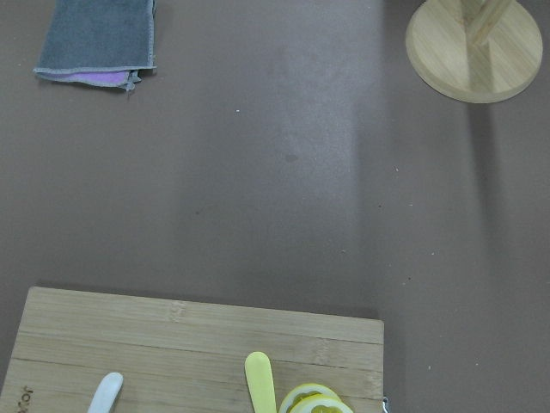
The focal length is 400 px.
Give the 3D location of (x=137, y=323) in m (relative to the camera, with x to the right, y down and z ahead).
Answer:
(-0.124, 0.106, 0.356)

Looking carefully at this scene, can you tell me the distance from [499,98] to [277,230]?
279 millimetres

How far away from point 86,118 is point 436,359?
0.433m

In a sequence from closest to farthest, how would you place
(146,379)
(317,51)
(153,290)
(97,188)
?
(146,379) < (153,290) < (97,188) < (317,51)

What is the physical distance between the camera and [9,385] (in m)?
0.345

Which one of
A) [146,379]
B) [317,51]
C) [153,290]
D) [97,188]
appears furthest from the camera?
[317,51]

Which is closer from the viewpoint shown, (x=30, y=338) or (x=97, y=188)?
(x=30, y=338)

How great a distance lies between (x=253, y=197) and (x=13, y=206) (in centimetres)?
25.0

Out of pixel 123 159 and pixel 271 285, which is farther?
pixel 123 159

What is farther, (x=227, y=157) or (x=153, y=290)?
(x=227, y=157)

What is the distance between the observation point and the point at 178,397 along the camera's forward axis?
337 millimetres

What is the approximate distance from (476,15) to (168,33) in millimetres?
344

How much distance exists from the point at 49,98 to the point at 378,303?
41.9cm

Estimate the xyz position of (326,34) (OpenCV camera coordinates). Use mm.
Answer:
(59, -198, 462)

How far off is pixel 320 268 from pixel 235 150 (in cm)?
15.3

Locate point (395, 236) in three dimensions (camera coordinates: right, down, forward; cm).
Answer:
(11.7, 3.0, 39.0)

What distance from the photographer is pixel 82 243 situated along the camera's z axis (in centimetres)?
39.8

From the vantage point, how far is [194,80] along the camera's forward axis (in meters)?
0.450

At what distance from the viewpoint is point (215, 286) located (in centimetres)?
38.1

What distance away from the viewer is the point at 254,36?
46.5 cm

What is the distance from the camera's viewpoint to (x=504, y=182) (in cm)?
40.3

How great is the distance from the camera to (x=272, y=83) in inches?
17.55

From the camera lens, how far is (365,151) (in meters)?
0.418
